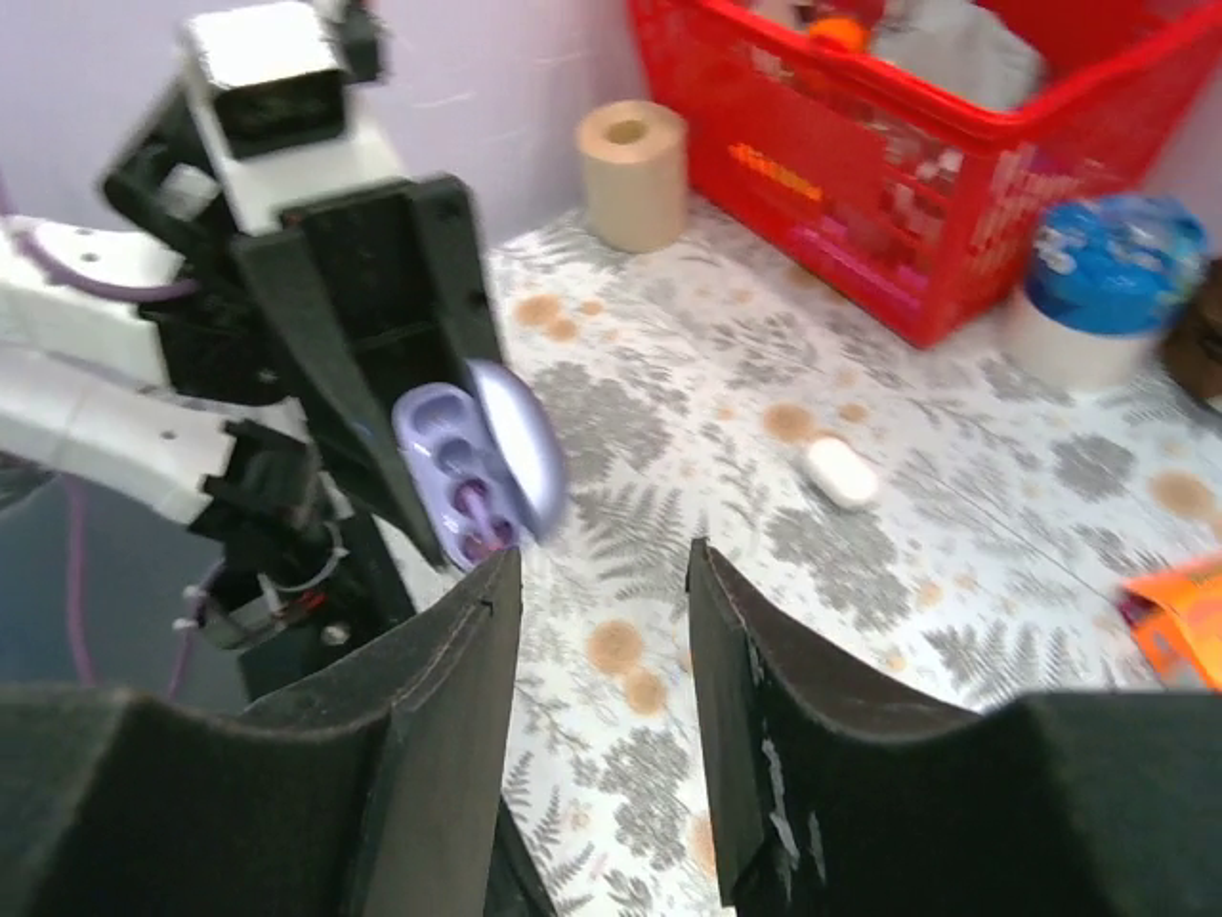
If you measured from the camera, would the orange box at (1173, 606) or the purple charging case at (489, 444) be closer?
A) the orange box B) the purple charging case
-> B
